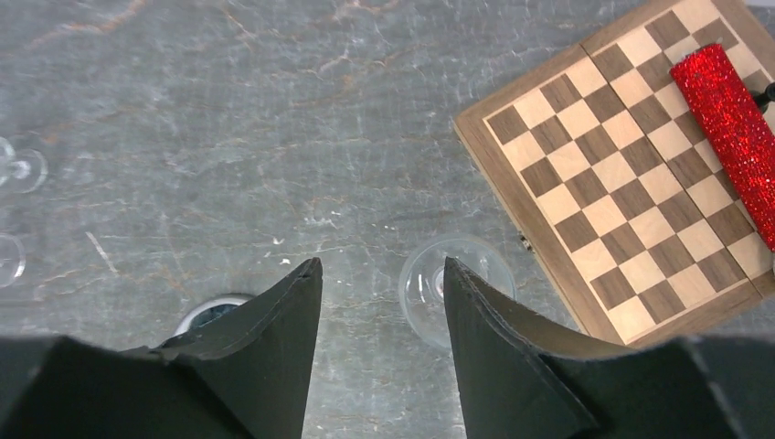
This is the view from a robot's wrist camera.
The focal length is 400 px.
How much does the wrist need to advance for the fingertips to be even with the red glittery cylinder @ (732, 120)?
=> 19.8 centimetres
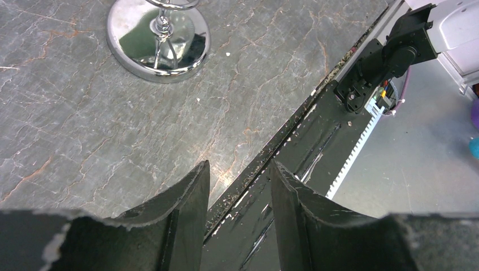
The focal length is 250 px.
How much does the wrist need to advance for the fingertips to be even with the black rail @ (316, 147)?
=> 17.7 centimetres
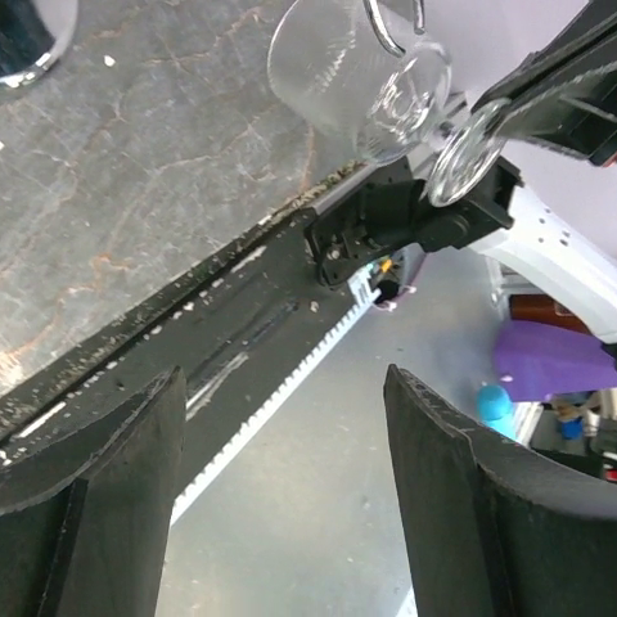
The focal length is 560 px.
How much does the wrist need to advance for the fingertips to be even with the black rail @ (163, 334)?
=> 16.0 centimetres
